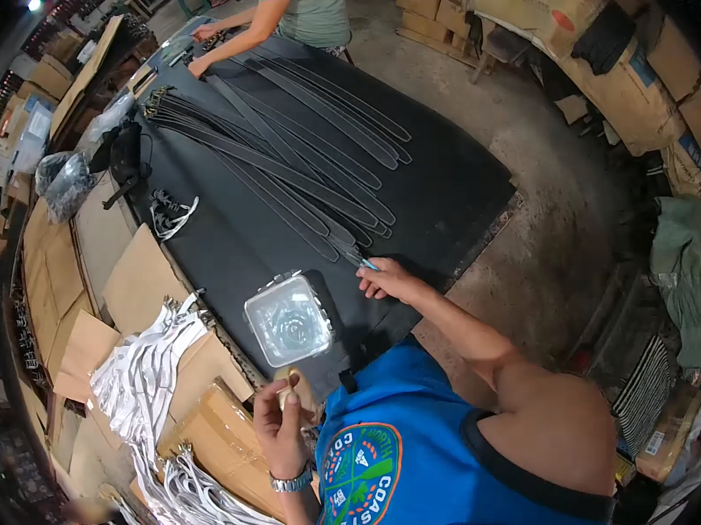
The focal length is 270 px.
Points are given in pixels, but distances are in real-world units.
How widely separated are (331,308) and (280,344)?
0.138 m

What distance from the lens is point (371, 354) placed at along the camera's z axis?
567 millimetres

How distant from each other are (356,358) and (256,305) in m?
0.251

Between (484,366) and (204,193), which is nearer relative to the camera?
(484,366)

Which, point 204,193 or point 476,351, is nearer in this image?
point 476,351

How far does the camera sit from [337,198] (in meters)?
0.585

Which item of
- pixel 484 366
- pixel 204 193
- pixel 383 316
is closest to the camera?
pixel 484 366

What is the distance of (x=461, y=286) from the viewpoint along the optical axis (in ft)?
4.291

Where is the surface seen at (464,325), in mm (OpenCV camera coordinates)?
(190, 103, 410)

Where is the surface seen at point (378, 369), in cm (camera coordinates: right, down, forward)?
(5.2, 19.7, 46.6)

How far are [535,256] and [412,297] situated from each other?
1.238m

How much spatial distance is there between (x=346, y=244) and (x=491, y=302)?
1.050 meters

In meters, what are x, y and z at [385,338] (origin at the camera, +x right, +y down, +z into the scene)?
(0.077, 0.165, 0.567)

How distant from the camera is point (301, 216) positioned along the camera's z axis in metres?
0.587

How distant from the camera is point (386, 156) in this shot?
59.6 cm

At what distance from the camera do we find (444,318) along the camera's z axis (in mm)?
432

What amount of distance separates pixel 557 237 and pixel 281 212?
1.529 meters

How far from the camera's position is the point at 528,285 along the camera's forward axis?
4.061 feet

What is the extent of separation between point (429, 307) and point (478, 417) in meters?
0.243

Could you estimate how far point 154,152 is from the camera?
699 millimetres

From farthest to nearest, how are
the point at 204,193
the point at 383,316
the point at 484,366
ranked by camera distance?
the point at 204,193
the point at 383,316
the point at 484,366

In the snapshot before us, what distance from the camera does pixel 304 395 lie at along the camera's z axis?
38.9 centimetres
